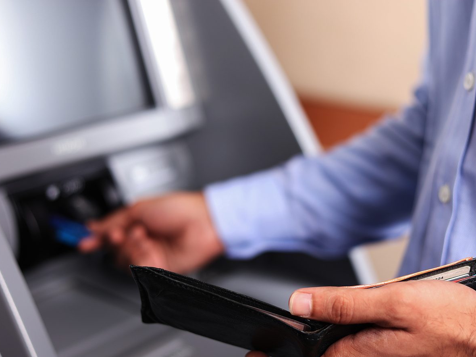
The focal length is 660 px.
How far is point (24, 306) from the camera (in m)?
0.434
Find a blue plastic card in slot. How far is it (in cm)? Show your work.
Position in the image: (68, 230)
Opposite edges: (49, 221), (84, 238)
Size in the image = √((84 - 49)² + (238 - 221)²) = 39 px
Actual size ≈ 3.9 cm
Distance = focal length · actual size / size in the image = 660 · 3.9 / 39 = 66.0 cm
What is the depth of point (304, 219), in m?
0.676
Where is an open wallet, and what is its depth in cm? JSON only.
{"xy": [267, 316], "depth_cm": 39.6}
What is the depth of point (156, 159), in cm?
72.5
